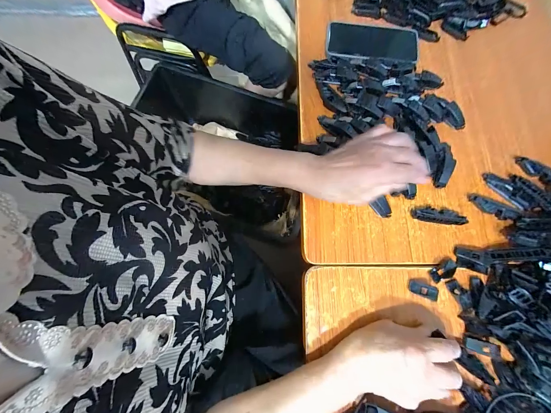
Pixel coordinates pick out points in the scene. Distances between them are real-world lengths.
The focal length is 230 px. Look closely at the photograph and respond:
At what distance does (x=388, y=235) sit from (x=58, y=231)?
370 millimetres

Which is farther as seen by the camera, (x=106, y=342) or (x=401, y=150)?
(x=401, y=150)

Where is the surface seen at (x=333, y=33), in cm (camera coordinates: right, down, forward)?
(11.0, -32.9, 44.8)

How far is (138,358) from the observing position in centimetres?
19.9

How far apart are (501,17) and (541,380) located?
24.86 inches

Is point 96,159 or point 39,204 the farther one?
point 96,159

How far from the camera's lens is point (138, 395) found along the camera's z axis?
0.635ft

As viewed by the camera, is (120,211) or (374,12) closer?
(120,211)

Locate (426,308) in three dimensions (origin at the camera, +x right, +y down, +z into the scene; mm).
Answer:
(210, 142, 325)

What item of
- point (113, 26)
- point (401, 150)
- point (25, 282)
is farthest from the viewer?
point (113, 26)

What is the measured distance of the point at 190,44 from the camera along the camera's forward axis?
25.92 inches

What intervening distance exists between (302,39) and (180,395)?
67.1 centimetres

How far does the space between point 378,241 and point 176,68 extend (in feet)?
2.645

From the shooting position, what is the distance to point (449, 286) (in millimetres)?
333

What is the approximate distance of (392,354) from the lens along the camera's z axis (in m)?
0.263

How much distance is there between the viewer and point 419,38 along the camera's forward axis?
0.445 m

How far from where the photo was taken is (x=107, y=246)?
7.24 inches

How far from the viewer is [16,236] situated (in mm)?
132

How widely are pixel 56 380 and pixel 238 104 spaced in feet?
2.554

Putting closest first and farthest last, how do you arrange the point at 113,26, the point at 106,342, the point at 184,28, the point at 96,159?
the point at 106,342 < the point at 96,159 < the point at 184,28 < the point at 113,26

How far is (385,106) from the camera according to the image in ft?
1.281

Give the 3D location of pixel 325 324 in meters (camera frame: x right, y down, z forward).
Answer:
(0.069, 0.160, 0.318)

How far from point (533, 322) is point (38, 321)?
20.21 inches
